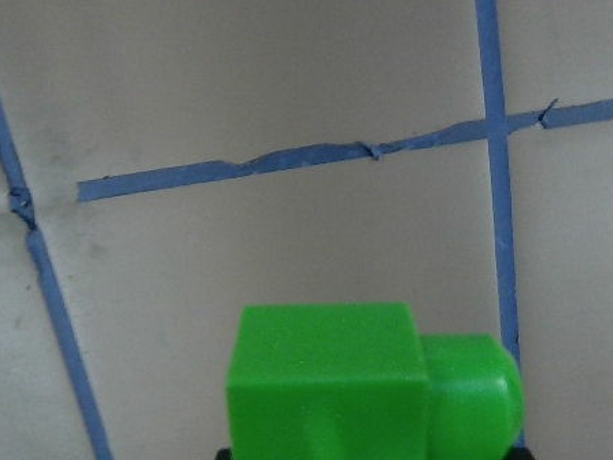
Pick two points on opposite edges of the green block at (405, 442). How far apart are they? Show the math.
True size ≈ 5.5 cm
Opposite edges: (232, 442), (510, 442)
Apparent size = 510 - 232 = 278 px
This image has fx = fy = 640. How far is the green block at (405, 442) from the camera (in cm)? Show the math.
Depth = focal length · true size / apparent size = 640 · 5.5 / 278 = 12.7 cm
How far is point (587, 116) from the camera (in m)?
0.318
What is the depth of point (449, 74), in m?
0.307
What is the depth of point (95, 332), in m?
0.343
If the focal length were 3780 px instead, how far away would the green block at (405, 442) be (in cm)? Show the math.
Depth = focal length · true size / apparent size = 3780 · 5.5 / 278 = 74.8 cm
